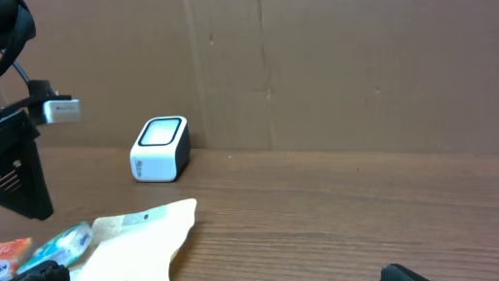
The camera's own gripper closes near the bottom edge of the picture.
Tell me whether the jaws would still fall short of the green packet at pixel <64, 247> once pushed 500 mm along their axis.
Answer:
No.
Determine whether the green packet at pixel <64, 247> is positioned to the right of the gripper in the frame.
Answer:
No.
